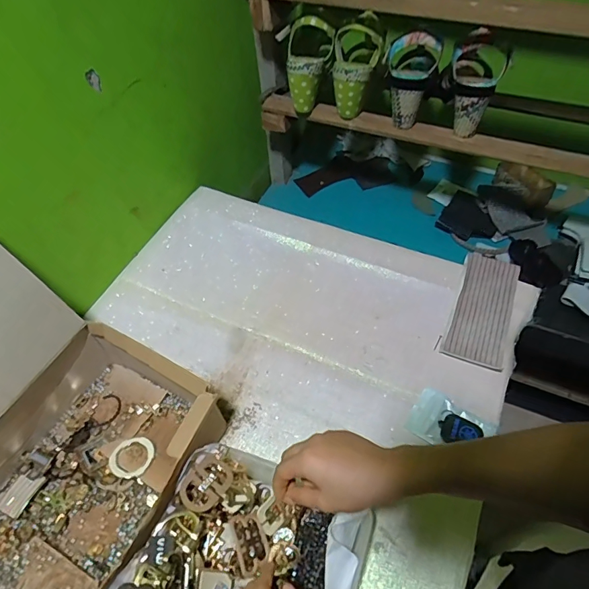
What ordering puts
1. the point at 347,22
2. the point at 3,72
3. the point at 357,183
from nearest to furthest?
1. the point at 3,72
2. the point at 347,22
3. the point at 357,183

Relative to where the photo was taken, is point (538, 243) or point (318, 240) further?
point (538, 243)

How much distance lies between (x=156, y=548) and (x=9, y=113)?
0.473 metres

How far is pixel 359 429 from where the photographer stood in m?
0.541

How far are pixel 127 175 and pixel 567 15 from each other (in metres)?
0.605

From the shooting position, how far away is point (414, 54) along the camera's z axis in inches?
28.10

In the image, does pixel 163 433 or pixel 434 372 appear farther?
pixel 434 372

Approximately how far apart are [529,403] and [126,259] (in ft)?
3.741

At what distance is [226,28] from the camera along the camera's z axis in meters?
0.753

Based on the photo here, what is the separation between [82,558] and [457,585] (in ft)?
1.316

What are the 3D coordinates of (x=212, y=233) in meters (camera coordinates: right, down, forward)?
(-0.144, -0.106, 0.733)

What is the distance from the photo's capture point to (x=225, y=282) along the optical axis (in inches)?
26.74

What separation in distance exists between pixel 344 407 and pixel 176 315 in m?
0.289

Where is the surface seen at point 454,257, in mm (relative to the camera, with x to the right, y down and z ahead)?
(343, -80, 898)

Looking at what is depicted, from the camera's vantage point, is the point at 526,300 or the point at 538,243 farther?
the point at 538,243

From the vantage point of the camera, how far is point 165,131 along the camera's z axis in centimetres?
70.5

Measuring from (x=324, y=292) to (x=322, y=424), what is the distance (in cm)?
20.5

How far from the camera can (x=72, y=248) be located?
58.6cm

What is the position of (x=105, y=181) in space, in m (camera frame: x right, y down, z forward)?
(-0.274, -0.164, 0.610)

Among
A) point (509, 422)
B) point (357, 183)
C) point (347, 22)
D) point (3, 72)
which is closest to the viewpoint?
point (3, 72)

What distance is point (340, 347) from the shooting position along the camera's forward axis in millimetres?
609

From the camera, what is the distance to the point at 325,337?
0.618m

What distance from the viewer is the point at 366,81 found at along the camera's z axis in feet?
2.194
